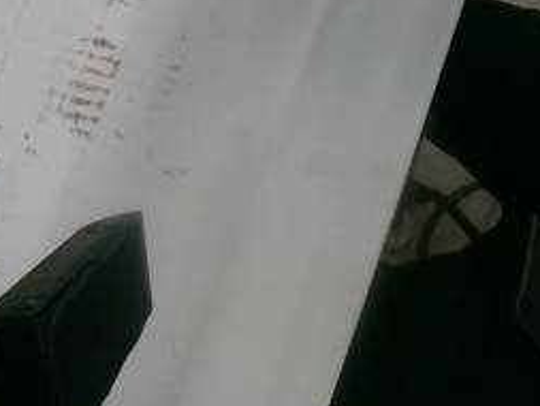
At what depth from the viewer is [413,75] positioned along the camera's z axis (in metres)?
0.345

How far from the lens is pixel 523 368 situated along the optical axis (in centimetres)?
40.4

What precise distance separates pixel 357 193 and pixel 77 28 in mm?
235

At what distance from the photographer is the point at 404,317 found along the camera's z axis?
45.0 centimetres

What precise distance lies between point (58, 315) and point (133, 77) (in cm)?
29.8

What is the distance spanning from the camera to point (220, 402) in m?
0.330

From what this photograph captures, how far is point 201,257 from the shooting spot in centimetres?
33.4

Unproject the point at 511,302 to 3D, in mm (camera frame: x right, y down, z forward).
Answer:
(223, 92, 418)

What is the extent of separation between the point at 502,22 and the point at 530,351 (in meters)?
0.331

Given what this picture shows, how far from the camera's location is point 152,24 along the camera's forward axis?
34.1cm

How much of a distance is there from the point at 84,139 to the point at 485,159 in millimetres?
398

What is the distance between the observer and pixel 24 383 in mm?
67

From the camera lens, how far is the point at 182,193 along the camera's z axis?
335mm

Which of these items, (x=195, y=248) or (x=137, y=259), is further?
(x=195, y=248)

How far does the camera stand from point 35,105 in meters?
0.335

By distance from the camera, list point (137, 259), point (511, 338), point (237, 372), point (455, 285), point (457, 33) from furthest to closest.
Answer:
point (457, 33)
point (455, 285)
point (511, 338)
point (237, 372)
point (137, 259)

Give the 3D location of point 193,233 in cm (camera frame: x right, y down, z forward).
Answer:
(-5.5, 2.2, 33.4)

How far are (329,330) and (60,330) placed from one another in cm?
28.6

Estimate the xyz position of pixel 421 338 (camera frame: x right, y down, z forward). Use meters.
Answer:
(0.145, 0.130, 0.438)

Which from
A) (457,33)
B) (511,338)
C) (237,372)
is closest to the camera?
(237,372)

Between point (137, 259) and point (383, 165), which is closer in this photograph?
point (137, 259)

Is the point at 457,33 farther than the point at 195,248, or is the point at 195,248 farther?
the point at 457,33

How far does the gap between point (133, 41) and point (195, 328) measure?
0.211 m
